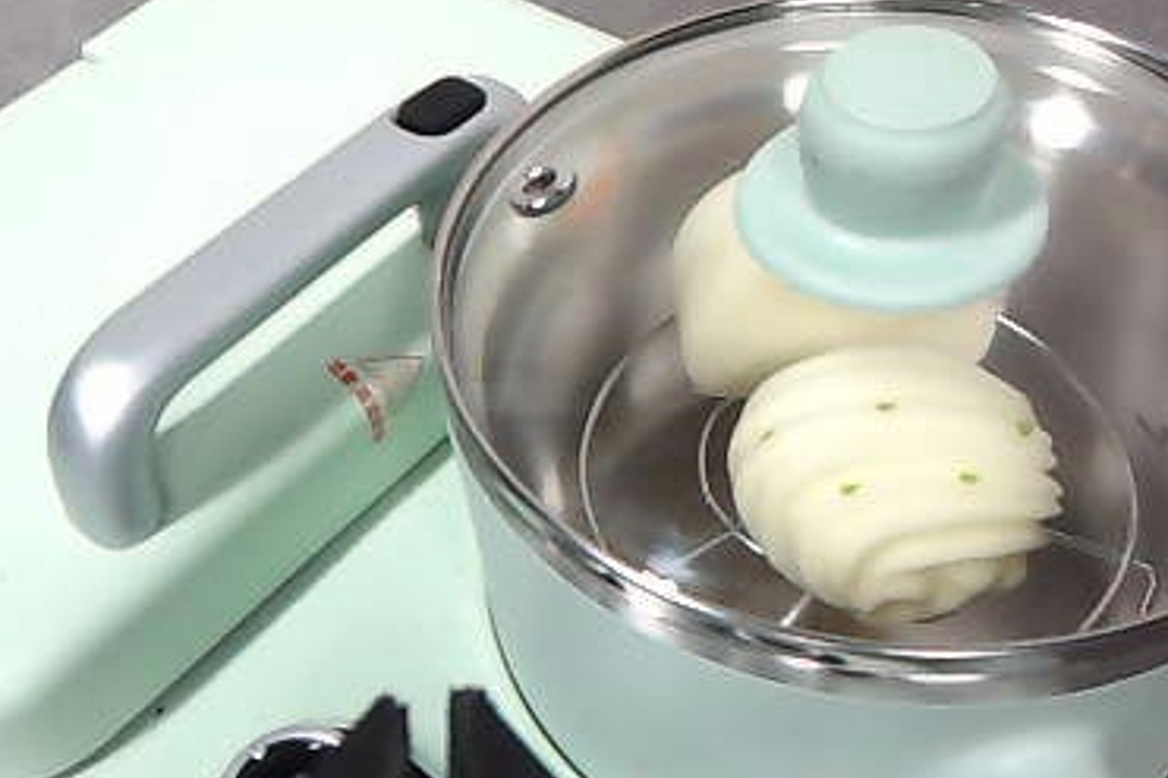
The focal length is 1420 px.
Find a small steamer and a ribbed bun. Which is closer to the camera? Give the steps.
Small steamer: at (873, 735), depth ~ 21.6 cm
Ribbed bun: at (892, 480), depth ~ 24.8 cm
Depths: 21.6 < 24.8
Closer to the camera: small steamer
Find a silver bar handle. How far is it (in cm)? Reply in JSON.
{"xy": [225, 300], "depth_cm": 29.0}
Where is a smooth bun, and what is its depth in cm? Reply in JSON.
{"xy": [754, 307], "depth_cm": 28.4}
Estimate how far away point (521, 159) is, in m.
0.282
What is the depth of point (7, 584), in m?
0.296
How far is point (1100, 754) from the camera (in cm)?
21.6
